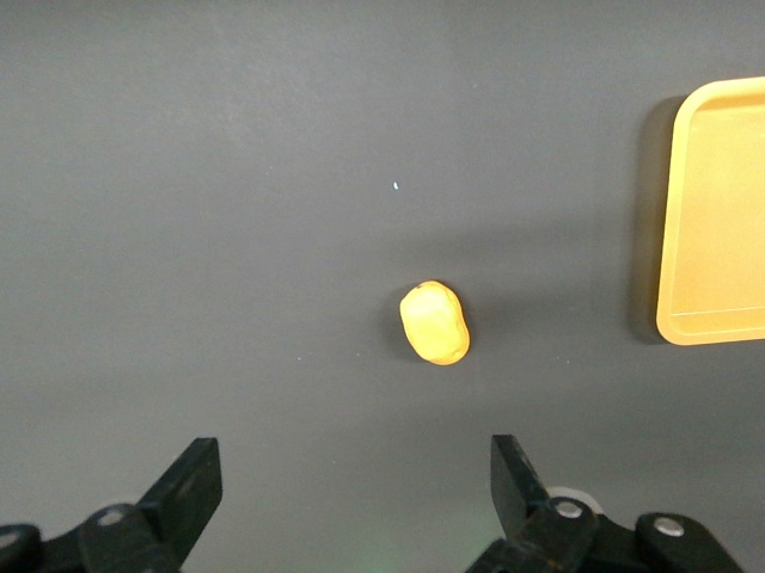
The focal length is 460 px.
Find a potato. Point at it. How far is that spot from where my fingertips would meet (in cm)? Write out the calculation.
Where the fingertips would meet: pixel (357, 466), depth ≈ 16.4 cm
Potato: pixel (434, 322), depth ≈ 47.2 cm
Ahead = object depth − fingertip depth = 47.2 − 16.4 = 30.8 cm
Right of the fingertips ≈ 5.9 cm
Down from the fingertips ≈ -3.0 cm
Total distance = √(ahead² + right² + down²) = √(30.8² + 5.9² + (-3.0)²) = 31.5 cm
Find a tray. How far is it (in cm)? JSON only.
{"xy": [716, 216], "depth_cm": 48.1}
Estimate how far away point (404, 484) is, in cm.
58.7
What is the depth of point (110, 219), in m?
0.480
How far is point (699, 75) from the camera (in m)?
0.443
